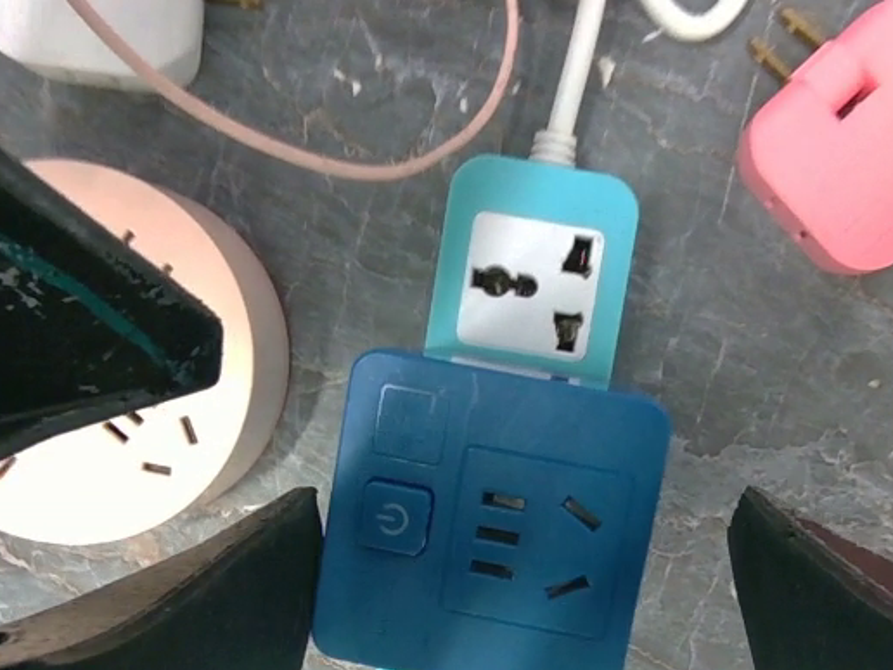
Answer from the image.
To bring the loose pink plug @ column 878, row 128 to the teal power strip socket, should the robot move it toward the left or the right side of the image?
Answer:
Left
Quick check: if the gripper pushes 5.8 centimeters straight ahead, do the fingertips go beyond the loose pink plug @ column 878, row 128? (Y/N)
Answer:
N
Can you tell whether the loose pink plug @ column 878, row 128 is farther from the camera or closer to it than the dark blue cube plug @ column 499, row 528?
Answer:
Farther
